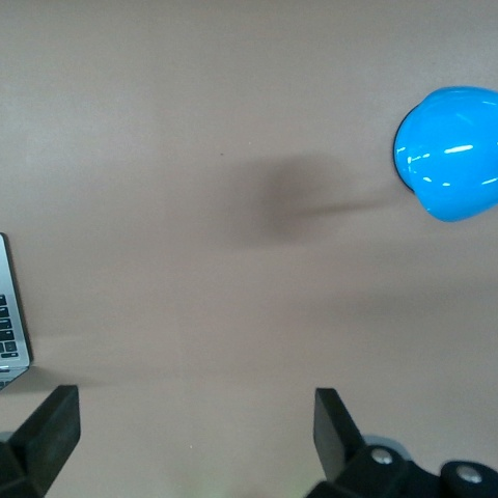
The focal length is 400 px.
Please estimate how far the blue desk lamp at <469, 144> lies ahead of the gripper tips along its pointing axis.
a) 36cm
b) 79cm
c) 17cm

c)

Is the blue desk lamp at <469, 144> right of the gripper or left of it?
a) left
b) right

b)

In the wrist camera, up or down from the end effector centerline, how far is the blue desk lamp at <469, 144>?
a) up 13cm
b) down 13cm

a)

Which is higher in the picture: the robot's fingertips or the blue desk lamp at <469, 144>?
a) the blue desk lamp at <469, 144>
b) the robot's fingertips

a)

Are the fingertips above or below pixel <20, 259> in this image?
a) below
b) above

a)

